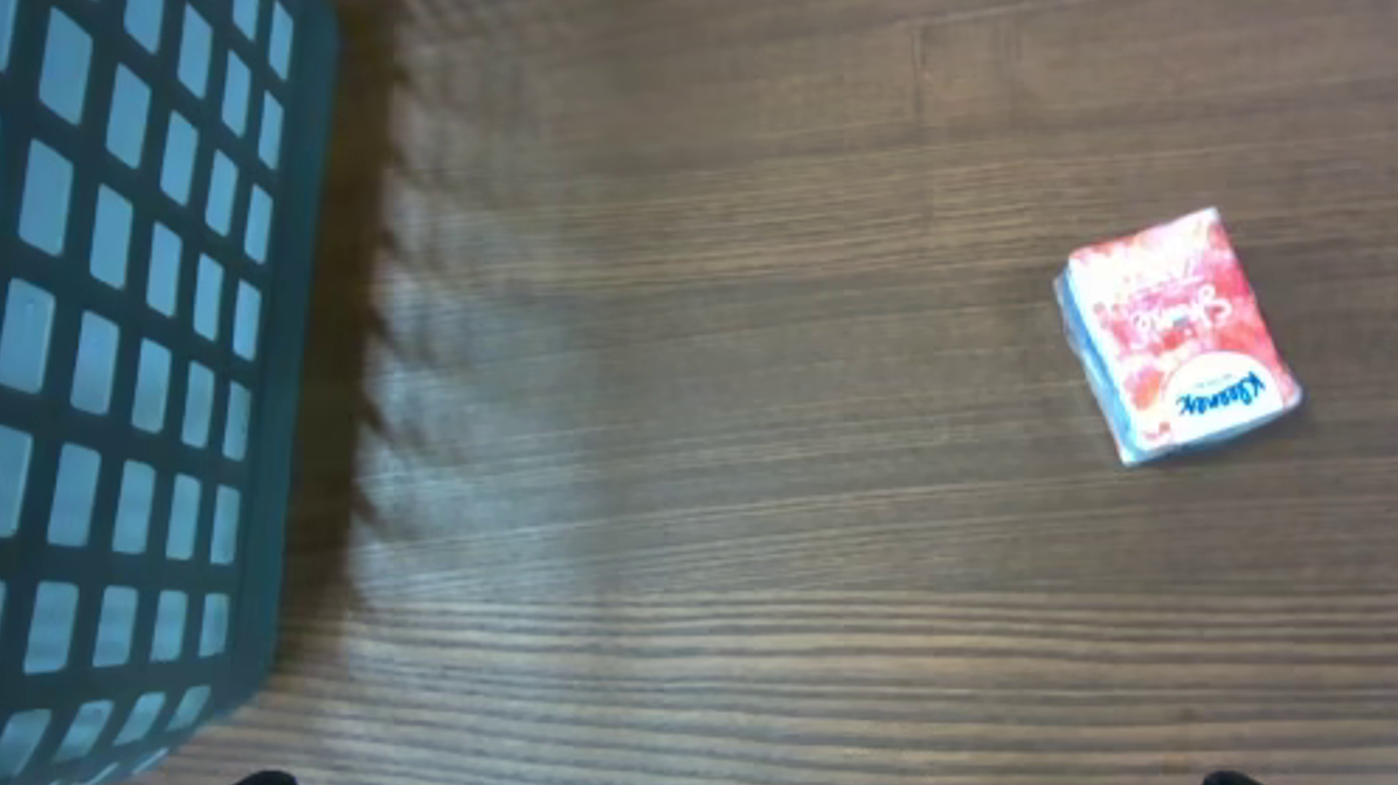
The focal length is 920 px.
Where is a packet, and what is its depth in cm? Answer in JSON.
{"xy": [1168, 339], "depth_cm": 30.0}
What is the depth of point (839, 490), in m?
0.34
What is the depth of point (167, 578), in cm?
27.9
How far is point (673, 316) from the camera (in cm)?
35.4
